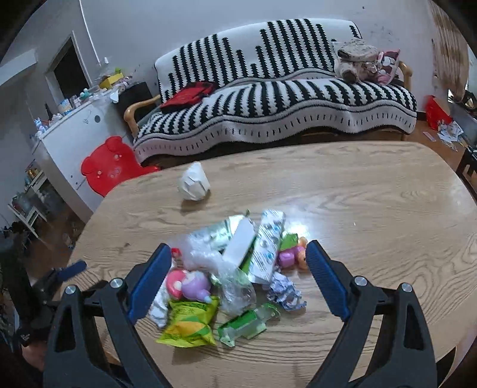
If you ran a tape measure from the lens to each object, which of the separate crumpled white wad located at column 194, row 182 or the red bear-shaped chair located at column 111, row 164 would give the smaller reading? the separate crumpled white wad
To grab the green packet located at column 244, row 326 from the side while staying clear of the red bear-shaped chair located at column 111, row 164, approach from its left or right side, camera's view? right
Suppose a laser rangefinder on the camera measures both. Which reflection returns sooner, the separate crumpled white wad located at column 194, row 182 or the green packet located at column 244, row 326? the green packet
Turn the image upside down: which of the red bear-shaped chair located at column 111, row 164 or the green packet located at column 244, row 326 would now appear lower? the red bear-shaped chair
